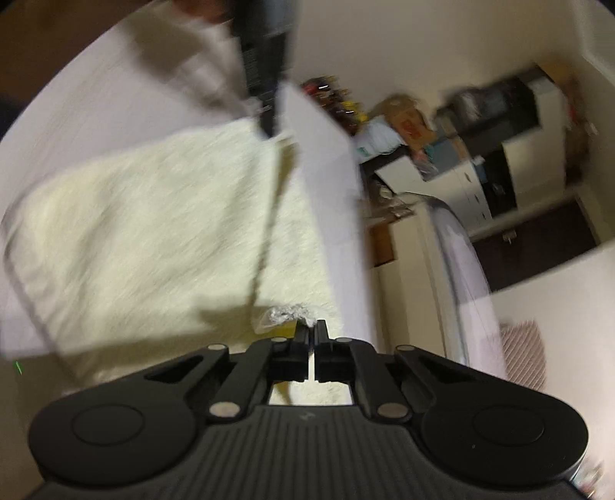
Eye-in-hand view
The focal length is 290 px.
Of the point at (501, 298) and the point at (503, 261), nearest the camera position is the point at (501, 298).
The distance of the point at (501, 298) from the point at (529, 245) is about 1.7 m.
Along the camera's viewing axis, the point at (290, 376) is 0.1 m out.
Looking through the camera, the point at (529, 245) is about 2.5 m away.
The depth at the point at (321, 219) is 0.3 m.
Seen from the camera, the point at (494, 121) lies at a depth of 1.9 m.
